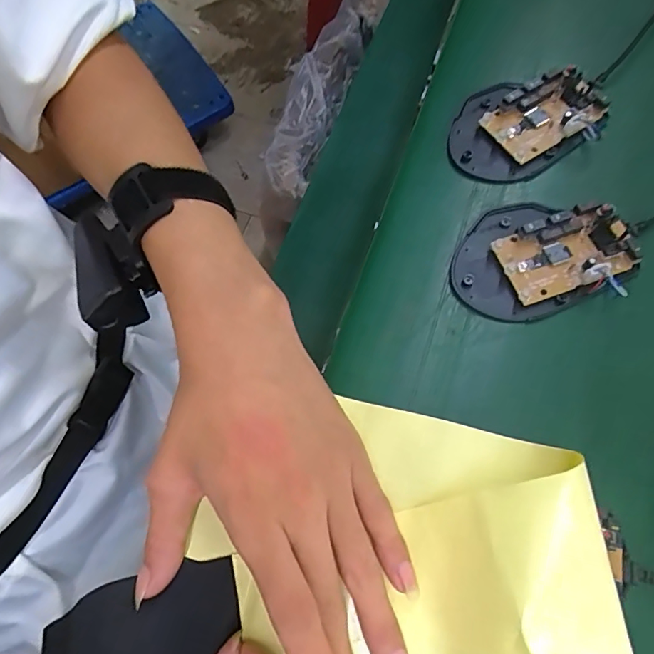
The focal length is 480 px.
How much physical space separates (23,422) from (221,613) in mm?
169

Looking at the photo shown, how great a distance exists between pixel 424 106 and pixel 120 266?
9.37 inches

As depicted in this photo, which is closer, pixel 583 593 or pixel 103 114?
pixel 583 593

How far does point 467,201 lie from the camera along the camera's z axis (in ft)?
1.015

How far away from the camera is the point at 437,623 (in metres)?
0.215

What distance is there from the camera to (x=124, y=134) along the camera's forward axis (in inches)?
10.99

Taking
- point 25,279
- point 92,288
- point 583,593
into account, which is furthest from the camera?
point 25,279

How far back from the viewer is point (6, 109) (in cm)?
26.4

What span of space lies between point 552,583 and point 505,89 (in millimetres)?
295

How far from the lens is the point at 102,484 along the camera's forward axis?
0.352m

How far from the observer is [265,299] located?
0.771ft

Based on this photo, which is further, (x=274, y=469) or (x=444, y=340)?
(x=444, y=340)

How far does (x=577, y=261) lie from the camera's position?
27.8 centimetres

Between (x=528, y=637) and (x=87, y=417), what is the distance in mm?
303

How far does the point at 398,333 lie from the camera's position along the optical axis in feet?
0.922

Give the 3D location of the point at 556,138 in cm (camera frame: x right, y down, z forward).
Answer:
(14.8, -12.1, 31.2)

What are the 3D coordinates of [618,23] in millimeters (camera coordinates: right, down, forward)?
(275, -287, 459)

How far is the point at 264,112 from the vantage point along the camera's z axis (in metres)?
1.374

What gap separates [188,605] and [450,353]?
0.190 metres

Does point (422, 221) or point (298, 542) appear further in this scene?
point (422, 221)

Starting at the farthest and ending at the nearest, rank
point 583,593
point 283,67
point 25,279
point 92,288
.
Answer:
point 283,67 → point 25,279 → point 92,288 → point 583,593

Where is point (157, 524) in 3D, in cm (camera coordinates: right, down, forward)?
(-8.1, 9.5, 22.9)

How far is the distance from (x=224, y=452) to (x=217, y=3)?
1857 mm
